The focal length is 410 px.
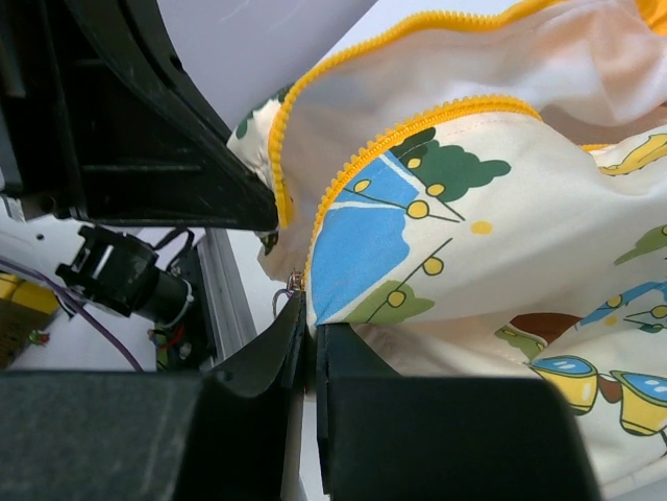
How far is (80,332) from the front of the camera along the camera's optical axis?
729mm

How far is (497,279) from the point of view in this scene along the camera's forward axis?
117 millimetres

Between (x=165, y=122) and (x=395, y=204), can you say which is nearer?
(x=395, y=204)

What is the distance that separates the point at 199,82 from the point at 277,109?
0.608 m

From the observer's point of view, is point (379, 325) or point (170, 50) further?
point (170, 50)

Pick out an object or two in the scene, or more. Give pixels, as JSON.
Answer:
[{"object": "slider", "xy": [296, 282]}]

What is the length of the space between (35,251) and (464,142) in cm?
43.8

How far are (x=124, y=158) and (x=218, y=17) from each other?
573 mm

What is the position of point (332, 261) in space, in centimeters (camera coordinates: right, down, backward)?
(0.0, 0.1, -11.6)

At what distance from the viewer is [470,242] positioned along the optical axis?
11.3 centimetres

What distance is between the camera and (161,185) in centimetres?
17.0

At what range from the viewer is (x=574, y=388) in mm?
175

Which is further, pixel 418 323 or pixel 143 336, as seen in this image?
pixel 143 336

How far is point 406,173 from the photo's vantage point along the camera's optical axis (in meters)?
0.124

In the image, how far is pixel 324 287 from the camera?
11.3 centimetres

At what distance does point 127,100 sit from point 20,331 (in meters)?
1.130

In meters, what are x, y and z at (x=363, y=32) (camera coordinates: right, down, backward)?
(0.046, -0.347, -0.628)

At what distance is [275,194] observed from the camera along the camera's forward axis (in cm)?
15.9
